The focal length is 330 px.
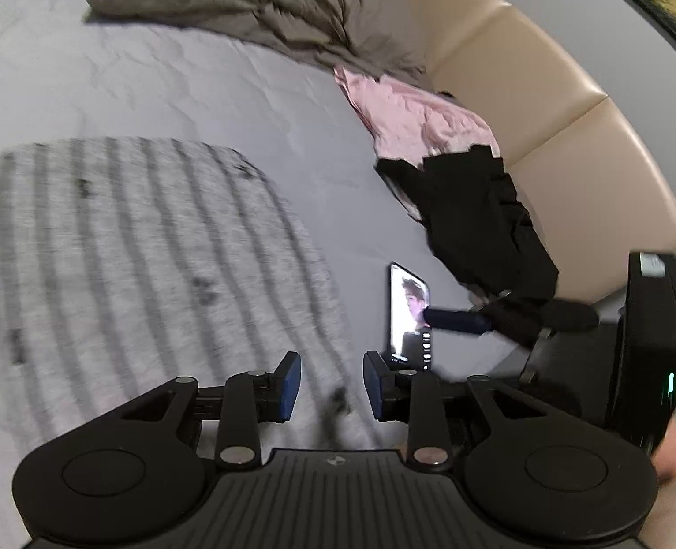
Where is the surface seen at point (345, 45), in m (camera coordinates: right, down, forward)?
(0.020, -0.575, 0.684)

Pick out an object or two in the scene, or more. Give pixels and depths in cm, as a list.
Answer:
- lilac-grey bed sheet (200,88): 35.8 cm
- beige headboard (554,96): 71.6 cm

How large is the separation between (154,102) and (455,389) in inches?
15.60

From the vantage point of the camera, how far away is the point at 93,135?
23.1 cm

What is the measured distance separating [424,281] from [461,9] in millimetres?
1096

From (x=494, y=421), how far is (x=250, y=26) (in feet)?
2.23

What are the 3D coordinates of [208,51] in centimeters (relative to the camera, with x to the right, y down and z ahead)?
(-20.7, -35.9, 41.1)

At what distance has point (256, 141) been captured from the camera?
375mm

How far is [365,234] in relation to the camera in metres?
0.41

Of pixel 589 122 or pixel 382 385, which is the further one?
pixel 589 122

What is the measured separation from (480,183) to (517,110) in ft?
1.59

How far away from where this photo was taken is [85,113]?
232 millimetres

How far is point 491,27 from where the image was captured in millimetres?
790

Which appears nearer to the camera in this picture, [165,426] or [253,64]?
[165,426]

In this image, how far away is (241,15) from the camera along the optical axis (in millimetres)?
451

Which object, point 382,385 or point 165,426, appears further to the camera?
point 382,385

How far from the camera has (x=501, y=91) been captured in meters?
0.83

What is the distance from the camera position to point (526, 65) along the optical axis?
74.9 centimetres
